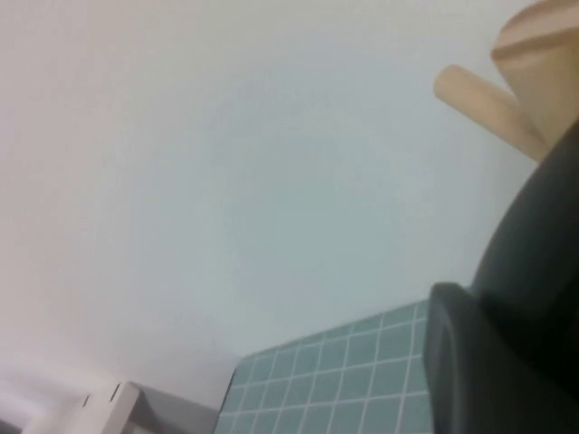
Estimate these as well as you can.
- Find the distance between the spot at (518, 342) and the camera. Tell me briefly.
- The depth is 9.1 centimetres.
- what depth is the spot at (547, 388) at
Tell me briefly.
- About 7.8 centimetres.
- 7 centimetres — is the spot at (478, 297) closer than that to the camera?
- Nope.
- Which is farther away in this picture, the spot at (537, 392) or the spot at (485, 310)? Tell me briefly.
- The spot at (485, 310) lies farther out.
